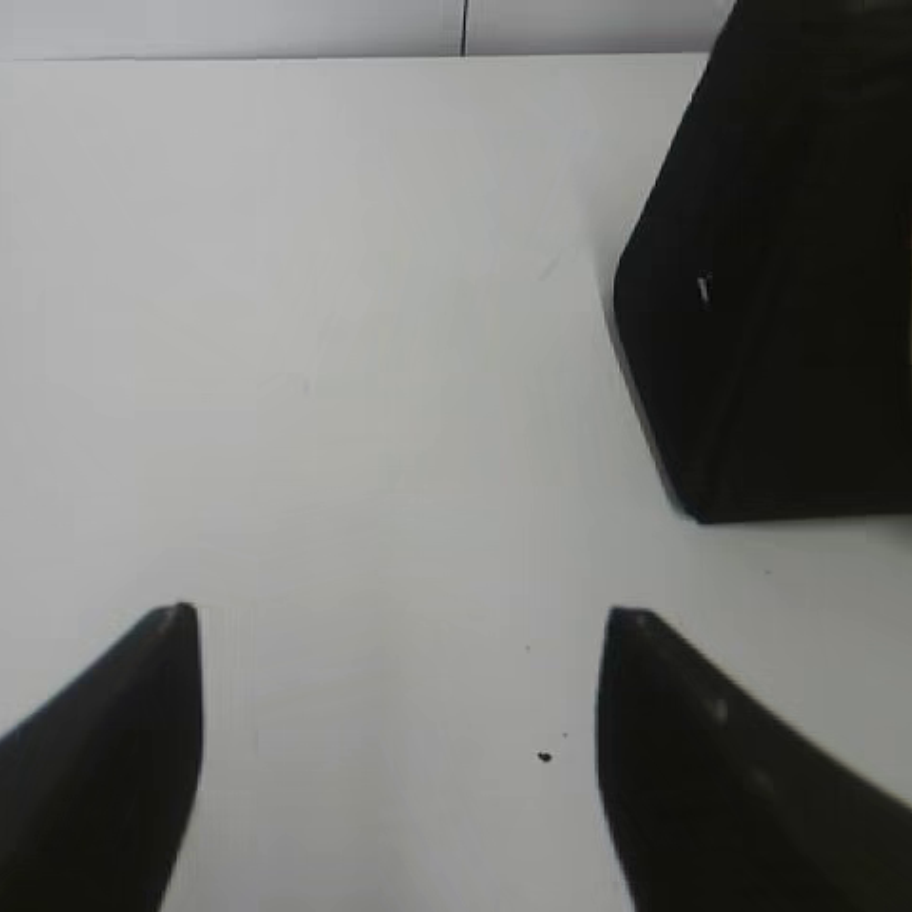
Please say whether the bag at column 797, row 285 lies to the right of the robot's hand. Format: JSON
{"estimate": true}
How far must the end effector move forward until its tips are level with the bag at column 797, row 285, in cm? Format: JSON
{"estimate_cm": 21.8}
